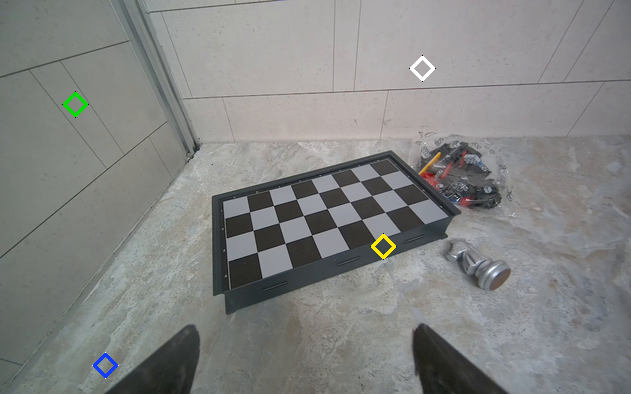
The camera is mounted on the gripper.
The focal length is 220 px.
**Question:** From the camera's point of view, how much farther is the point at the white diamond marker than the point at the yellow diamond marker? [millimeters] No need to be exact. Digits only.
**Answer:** 145

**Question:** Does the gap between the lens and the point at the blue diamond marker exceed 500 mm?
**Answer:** No.

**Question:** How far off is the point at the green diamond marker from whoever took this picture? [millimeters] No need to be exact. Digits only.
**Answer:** 285

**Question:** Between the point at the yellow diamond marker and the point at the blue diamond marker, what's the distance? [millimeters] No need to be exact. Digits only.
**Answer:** 267

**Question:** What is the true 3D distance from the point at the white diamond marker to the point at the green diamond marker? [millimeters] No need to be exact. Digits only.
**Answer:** 507

